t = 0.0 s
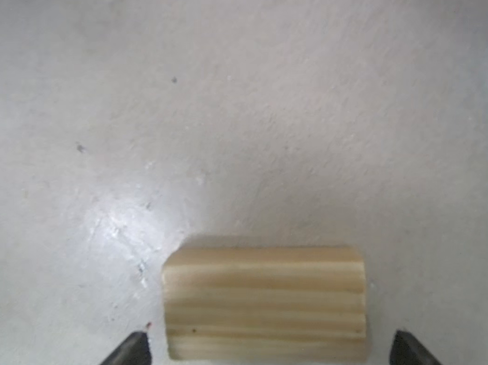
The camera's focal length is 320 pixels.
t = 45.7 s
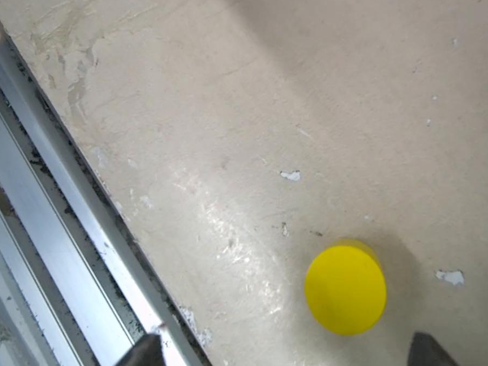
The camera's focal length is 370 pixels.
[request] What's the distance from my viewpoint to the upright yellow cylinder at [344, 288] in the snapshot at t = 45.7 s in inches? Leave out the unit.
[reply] 5.3
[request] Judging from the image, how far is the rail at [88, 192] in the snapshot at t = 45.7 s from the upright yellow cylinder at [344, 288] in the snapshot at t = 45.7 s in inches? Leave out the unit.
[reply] 5.9
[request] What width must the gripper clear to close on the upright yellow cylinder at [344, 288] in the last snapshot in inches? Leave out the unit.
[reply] 1.2
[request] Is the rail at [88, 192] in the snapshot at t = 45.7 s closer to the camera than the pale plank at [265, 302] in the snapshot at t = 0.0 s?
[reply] No
